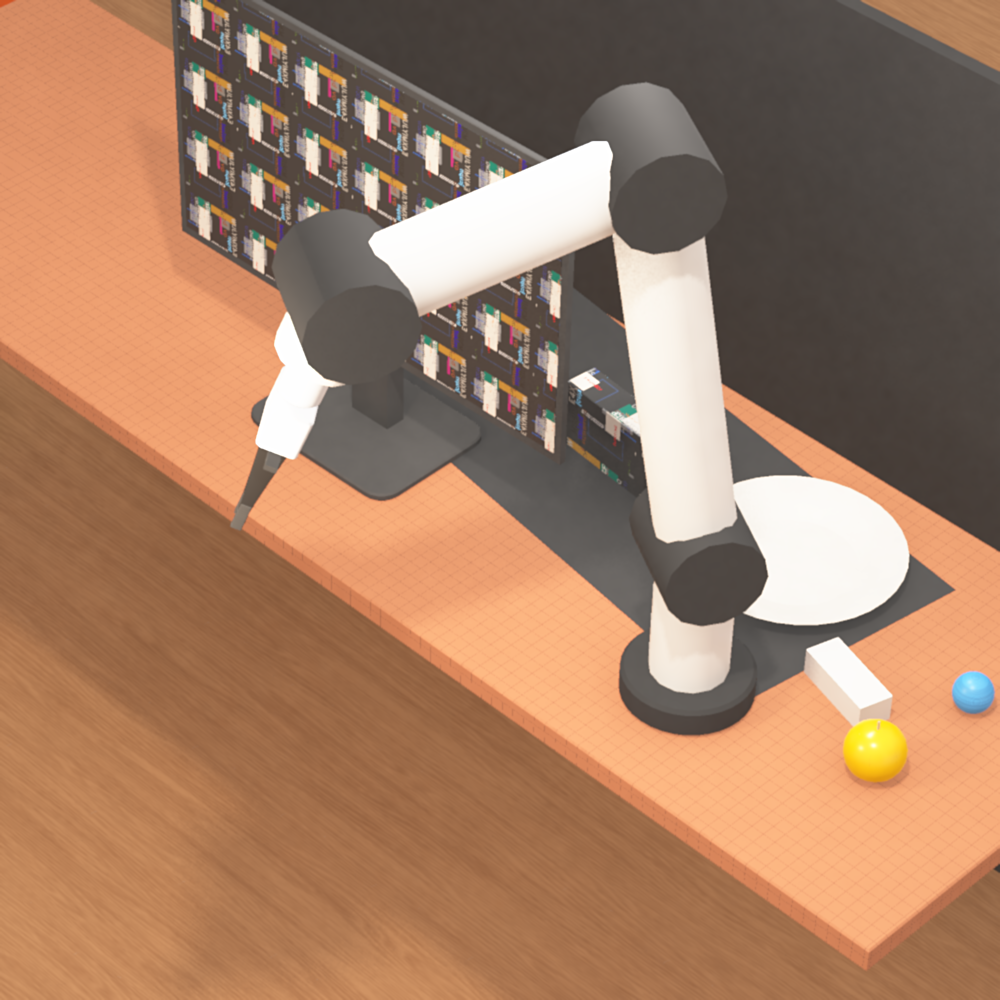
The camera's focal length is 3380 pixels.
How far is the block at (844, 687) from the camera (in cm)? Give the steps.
Real size: about 4.7 cm
Endpoints: (830, 700), (865, 668)
Apparent size = sqrt((865 - 830)^2 + (700 - 668)^2) = 47 px
Depth = focal length * real size / apparent size = 3380 * 4.7 / 47 = 338.0 cm
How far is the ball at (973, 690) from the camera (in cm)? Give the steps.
Real size: about 4.2 cm
Endpoints: (973, 671), (973, 713)
Apparent size = 713 - 671 = 42 px
Depth = focal length * real size / apparent size = 3380 * 4.2 / 42 = 338.0 cm
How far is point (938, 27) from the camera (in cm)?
577.5
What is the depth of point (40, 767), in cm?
436.8
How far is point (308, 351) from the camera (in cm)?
289.0
